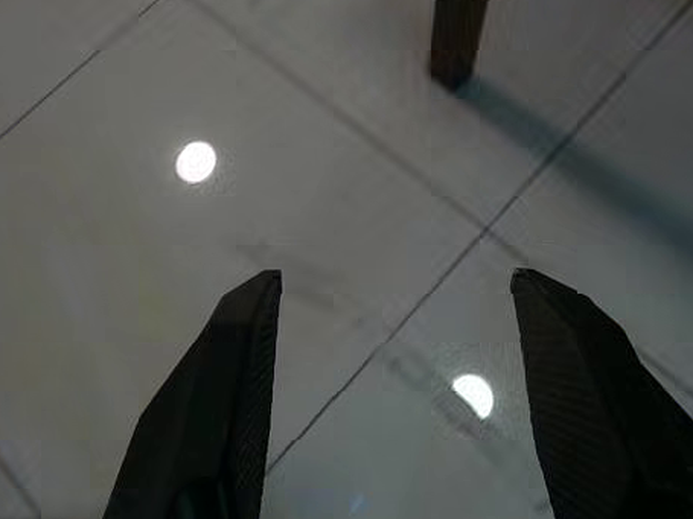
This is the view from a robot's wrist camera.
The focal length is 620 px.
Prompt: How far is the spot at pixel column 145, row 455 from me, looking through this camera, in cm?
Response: About 7.4 centimeters.

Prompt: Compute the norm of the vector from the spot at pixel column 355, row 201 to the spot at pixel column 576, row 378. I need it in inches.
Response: Roughly 27.4 inches.

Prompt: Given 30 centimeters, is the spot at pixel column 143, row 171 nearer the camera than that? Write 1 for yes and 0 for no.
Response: 0

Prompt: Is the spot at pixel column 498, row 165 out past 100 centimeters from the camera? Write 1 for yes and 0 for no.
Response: 0

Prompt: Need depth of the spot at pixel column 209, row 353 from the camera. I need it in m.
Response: I'd say 0.086 meters.

